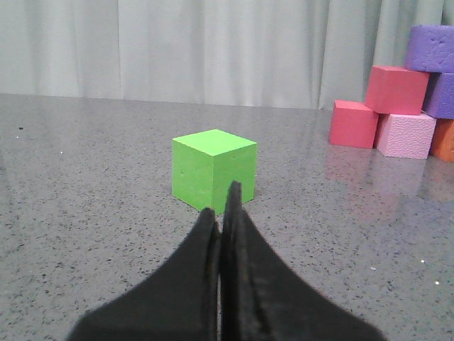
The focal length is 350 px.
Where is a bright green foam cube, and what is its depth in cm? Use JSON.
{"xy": [210, 159], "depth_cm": 30.3}
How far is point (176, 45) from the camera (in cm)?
74.7
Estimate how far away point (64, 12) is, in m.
0.724
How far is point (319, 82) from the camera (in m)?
0.776
